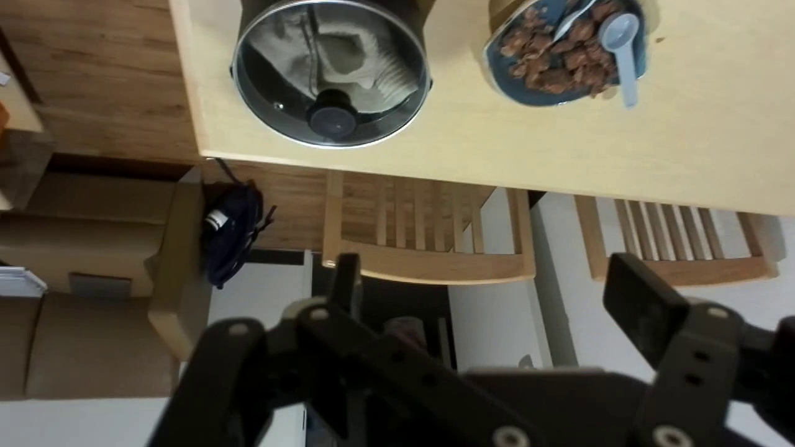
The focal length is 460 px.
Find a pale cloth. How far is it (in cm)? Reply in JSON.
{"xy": [338, 56], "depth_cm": 48.4}
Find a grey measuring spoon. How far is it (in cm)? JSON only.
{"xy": [622, 23], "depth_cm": 51.5}
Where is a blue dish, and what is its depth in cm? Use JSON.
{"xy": [528, 97], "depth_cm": 61.1}
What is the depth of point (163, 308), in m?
1.70
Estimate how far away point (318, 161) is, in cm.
75.0
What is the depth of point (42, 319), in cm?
198.1
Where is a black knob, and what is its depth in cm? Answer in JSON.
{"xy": [332, 113], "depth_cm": 45.7}
